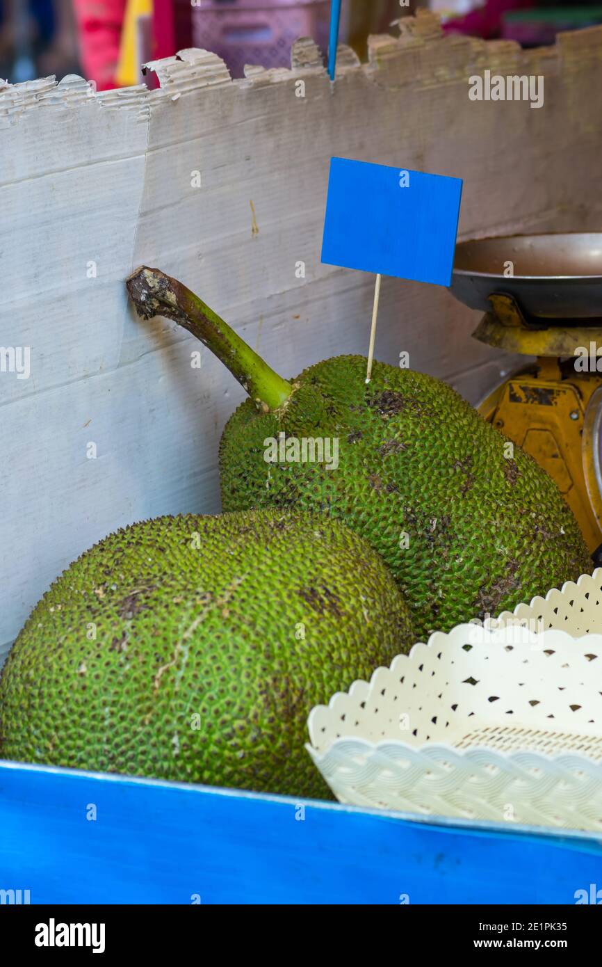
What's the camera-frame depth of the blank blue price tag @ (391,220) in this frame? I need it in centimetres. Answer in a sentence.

Seen from the camera, the blank blue price tag @ (391,220) lies at a depth of 155.0 centimetres.

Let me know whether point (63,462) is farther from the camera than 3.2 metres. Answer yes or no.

no

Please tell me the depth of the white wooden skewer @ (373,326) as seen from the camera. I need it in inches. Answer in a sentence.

From the viewpoint of this photo, the white wooden skewer @ (373,326) is 62.7 inches away.

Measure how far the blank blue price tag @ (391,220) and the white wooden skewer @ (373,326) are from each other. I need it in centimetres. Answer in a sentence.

The blank blue price tag @ (391,220) and the white wooden skewer @ (373,326) sit about 10.4 centimetres from each other.

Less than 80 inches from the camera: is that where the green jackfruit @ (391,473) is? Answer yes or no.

yes

